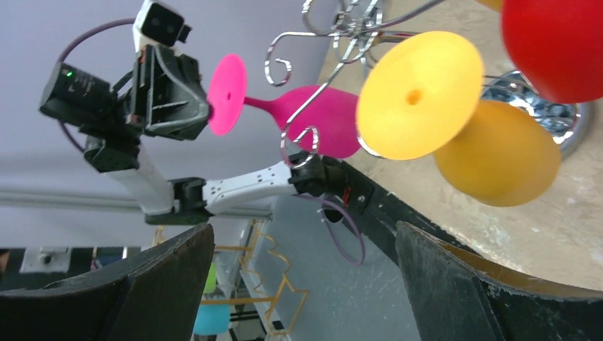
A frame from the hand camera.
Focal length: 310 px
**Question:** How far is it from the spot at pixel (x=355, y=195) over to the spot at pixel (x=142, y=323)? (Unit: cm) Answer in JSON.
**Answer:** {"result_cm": 62.0}

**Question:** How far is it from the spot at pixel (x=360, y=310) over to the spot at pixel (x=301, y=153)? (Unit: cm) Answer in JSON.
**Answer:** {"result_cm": 34.8}

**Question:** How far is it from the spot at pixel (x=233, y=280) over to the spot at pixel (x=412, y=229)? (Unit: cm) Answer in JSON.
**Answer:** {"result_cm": 119.6}

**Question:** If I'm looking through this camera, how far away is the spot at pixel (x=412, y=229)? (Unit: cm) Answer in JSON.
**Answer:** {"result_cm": 12.6}

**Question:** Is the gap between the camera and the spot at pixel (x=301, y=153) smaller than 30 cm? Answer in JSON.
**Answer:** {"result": false}

